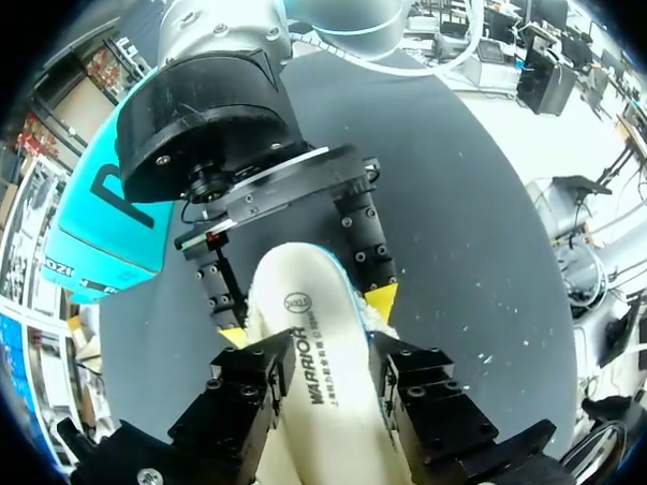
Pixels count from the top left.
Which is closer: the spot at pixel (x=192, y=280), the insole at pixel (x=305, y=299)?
the insole at pixel (x=305, y=299)
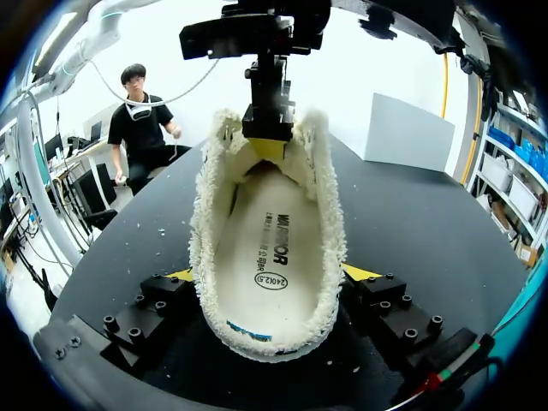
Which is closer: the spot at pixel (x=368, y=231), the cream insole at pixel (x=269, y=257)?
the cream insole at pixel (x=269, y=257)
